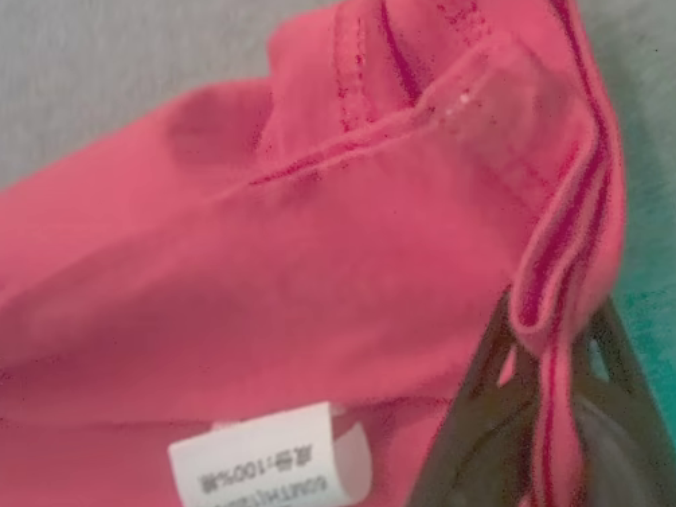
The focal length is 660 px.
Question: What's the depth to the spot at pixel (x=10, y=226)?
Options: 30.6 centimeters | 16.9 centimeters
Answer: 16.9 centimeters

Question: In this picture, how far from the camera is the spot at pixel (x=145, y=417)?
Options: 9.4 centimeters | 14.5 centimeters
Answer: 14.5 centimeters

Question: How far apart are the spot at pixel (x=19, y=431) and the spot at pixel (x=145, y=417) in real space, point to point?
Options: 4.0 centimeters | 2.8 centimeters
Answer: 4.0 centimeters

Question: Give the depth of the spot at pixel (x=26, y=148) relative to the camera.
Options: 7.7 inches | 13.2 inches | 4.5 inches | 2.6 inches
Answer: 7.7 inches

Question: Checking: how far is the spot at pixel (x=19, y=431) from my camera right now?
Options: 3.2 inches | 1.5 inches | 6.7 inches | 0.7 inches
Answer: 6.7 inches

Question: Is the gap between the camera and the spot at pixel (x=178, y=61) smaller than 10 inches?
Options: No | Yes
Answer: Yes

